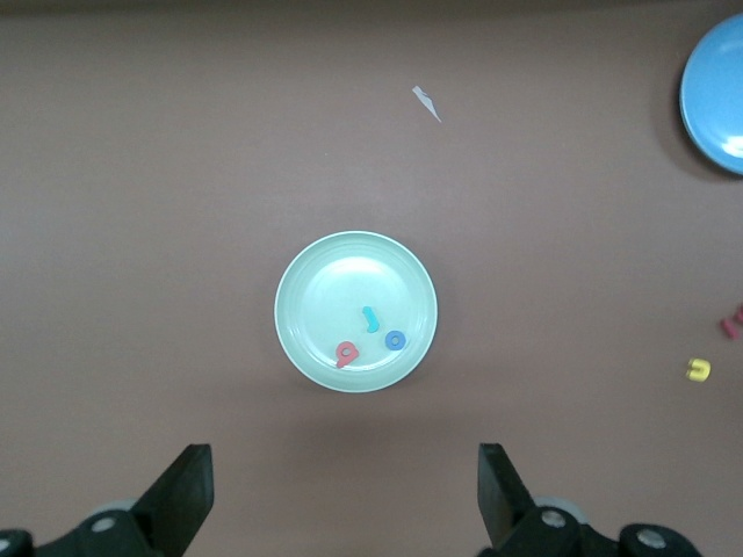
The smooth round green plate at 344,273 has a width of 19.7 centimetres.
